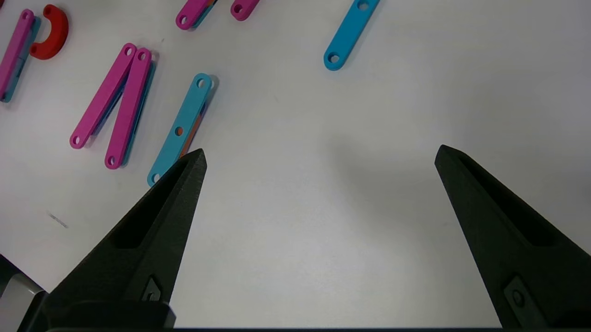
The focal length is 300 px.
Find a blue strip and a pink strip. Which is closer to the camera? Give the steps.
Blue strip: at (337, 58), depth ≈ 25.9 cm
Pink strip: at (142, 59), depth ≈ 31.5 cm
Compare the depths: 25.9 < 31.5
Closer: blue strip
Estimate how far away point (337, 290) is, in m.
0.236
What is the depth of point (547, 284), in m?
0.066
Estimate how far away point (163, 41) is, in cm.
31.7
